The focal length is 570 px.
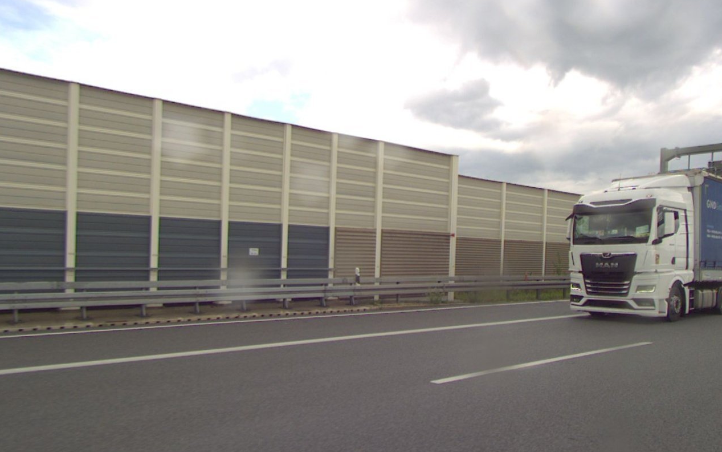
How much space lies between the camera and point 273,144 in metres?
17.5

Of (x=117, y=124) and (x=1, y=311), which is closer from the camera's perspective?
(x=1, y=311)

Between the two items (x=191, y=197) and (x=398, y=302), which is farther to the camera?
(x=398, y=302)

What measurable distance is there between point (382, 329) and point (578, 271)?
23.2ft

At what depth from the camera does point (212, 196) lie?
16.3 metres

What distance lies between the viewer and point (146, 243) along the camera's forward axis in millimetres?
15116

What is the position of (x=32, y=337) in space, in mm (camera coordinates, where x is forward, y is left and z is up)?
(10159, 5862, -1924)

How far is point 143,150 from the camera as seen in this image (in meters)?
15.1

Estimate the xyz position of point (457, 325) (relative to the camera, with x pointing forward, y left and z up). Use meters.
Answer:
(12.74, -2.20, -2.19)

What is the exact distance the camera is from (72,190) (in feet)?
45.8

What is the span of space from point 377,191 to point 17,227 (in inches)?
431

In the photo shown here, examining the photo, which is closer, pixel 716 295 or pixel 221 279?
pixel 221 279

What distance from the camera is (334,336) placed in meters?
10.7

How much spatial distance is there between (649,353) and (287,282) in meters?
10.2

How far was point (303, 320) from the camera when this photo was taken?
13.5 metres

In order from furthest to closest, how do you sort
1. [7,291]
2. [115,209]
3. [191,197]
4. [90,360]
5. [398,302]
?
[398,302]
[191,197]
[115,209]
[7,291]
[90,360]

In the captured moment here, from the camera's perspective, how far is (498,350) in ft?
30.3

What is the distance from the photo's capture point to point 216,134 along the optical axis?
16408 millimetres

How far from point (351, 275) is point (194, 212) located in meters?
5.64

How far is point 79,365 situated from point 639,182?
14.6 metres

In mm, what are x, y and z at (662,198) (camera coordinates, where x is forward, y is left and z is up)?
(14415, -7742, 664)

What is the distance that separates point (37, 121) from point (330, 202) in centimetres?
853

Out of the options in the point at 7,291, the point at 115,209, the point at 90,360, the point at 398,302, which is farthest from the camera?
the point at 398,302
